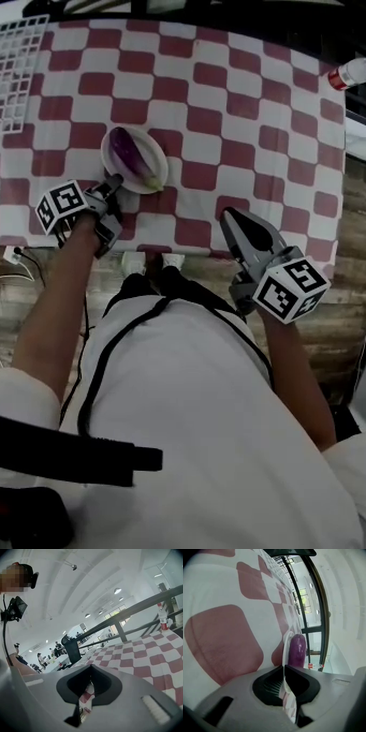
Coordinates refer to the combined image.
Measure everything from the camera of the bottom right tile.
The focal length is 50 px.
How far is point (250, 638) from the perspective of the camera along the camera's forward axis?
6.7cm

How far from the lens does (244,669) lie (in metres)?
0.056

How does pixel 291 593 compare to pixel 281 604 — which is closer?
pixel 281 604

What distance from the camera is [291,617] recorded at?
0.216m

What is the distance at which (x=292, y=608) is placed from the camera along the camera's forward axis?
26.3cm

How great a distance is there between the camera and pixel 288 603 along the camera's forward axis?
0.209 meters

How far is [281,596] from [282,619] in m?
0.099

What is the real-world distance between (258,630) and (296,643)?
0.099m

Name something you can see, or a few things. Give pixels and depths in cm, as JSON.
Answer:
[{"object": "eggplant", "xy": [296, 651], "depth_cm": 12.8}]

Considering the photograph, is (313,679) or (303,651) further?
(303,651)

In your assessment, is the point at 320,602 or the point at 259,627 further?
the point at 320,602

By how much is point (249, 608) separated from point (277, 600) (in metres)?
0.106

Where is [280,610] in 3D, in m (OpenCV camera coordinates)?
(0.014, -0.084, 0.138)

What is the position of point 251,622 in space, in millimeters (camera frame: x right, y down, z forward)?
(-32, -24, 68)

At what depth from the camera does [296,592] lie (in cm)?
37.2

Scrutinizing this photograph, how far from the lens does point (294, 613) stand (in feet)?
0.907

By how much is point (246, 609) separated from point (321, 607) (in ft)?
1.902

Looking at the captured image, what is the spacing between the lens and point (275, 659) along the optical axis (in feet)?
0.336
